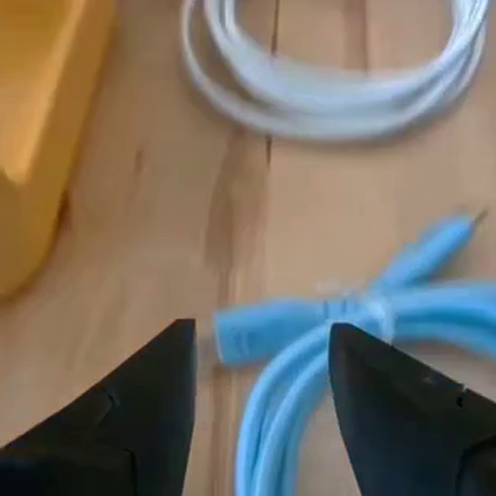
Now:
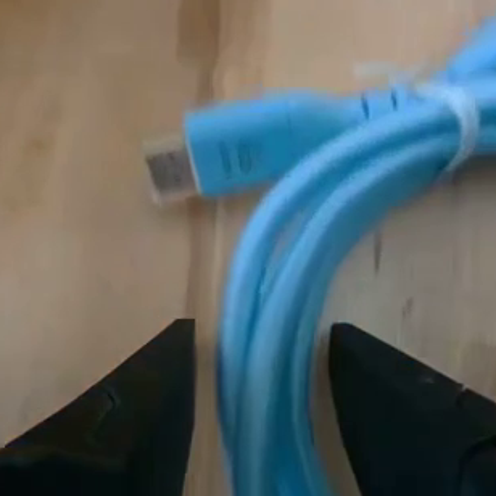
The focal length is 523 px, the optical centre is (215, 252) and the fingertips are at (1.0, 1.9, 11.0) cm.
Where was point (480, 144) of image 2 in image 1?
[396, 338]
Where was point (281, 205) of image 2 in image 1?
[274, 379]
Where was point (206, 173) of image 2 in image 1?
[227, 352]
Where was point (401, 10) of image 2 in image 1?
[350, 243]
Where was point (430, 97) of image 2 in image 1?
[365, 306]
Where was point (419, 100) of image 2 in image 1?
[358, 308]
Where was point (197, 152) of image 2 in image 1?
[221, 341]
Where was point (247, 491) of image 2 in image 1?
out of view
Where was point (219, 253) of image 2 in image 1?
[234, 406]
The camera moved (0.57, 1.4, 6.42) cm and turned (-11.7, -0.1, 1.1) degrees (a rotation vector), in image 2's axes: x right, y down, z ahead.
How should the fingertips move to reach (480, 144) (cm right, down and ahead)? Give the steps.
In image 1: (396, 338)
Lens distortion: small
Without the rotation = (396, 338) rotated by (11.7, 0.1, -1.1) degrees = (395, 227)
Disparity in x = 395 − 480 = -85 px
Pixels from centre = 395 − 215 = 180 px
Depth = (focal length × move right − pixels from centre × move ahead) / disparity = (523 × 0.57 − 180 × 6.42) / (-85) = (298.11 − 1155.6) / (-85) = -857.49 / (-85) = 10.1 cm
Right of the camera = (x − centre x) × depth / focal length = (480 − 215) × 10.1 / 523 = 5.1 cm
Down from the camera = (y − centre y) × depth / focal length = (144 − 252) × 10.1 / 523 = -2.1 cm
From the fingertips = (right, down, depth) − fingertips = (5.1, -2.1, 10.1) − (1.0, 1.9, 11.0) = (4.1, -4.0, -0.9) cm
Would closing now pinch that exact spot? no
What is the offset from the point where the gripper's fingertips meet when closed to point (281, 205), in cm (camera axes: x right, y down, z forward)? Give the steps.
In image 1: (274, 379)
Lens distortion: small
Without the rotation = (274, 379) rotated by (11.7, 0.1, -1.1) degrees = (275, 269)
Disparity in y = 269 − 205 = 64 px
Pixels from centre = 269 − 252 = 17 px
Depth = (focal length × move down − pixels from centre × move ahead) / disparity = (523 × 1.4 − 17 × 6.42) / 64 = (732.2 − 109.14) / 64 = 623.06 / 64 = 9.7 cm
Right of the camera = (x − centre x) × depth / focal length = (281 − 215) × 9.7 / 523 = 1.2 cm
Down from the camera = (y − centre y) × depth / focal length = (205 − 252) × 9.7 / 523 = -0.9 cm
From the fingertips = (right, down, depth) − fingertips = (1.2, -0.9, 9.7) − (1.0, 1.9, 11.0) = (0.2, -2.8, -1.3) cm
Would closing now pinch that exact spot? no
